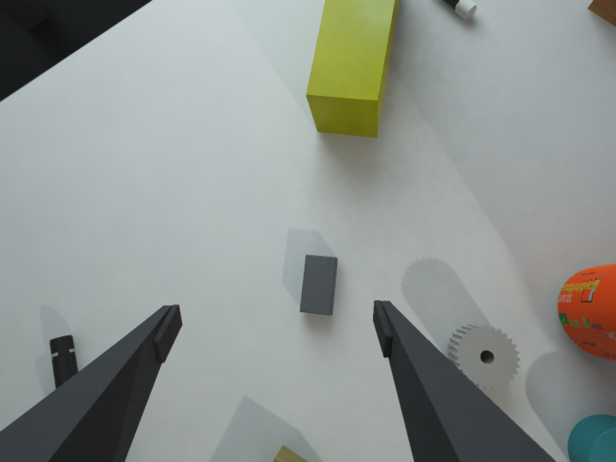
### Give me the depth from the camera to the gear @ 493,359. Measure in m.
Estimated at 0.203 metres.

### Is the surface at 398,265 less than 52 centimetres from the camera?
yes

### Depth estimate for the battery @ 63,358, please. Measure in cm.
I'd estimate 25.7 centimetres.

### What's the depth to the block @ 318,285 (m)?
Somewhere near 0.238 metres.

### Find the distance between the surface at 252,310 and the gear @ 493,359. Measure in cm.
Looks like 15.0 centimetres.

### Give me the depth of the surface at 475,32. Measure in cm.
The surface at 475,32 sits about 26.5 centimetres away.

